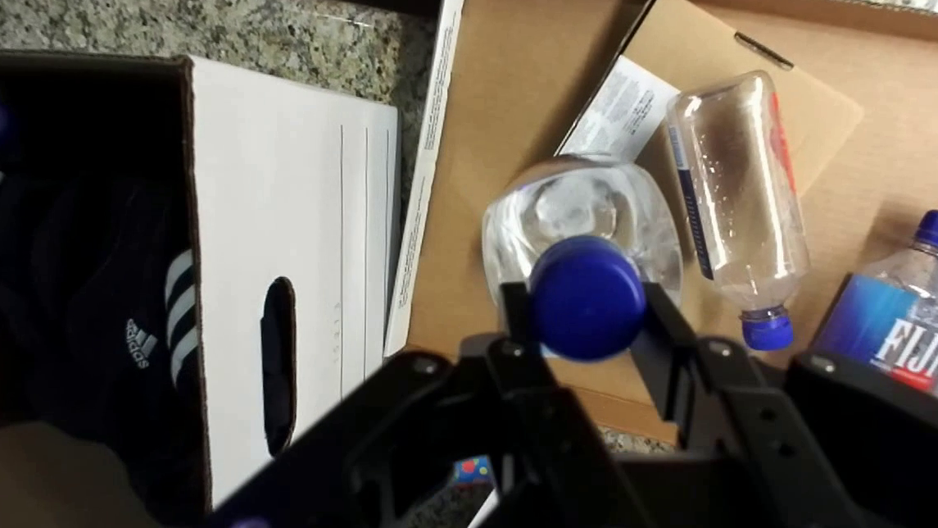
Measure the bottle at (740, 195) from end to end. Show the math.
Real span: about 17.7 cm
Endpoints: (716, 85), (774, 349)
Apparent span = sqrt((774 - 716)^2 + (349 - 85)^2) = 270 px
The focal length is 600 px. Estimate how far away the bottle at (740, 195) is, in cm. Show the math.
Depth = focal length * real span / apparent span = 600 * 17.7 / 270 = 39.3 cm
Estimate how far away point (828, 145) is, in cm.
41.1
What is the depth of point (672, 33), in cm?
41.3
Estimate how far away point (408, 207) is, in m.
0.467
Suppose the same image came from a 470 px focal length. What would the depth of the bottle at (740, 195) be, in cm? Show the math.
Depth = focal length * real span / apparent span = 470 * 17.7 / 270 = 30.8 cm
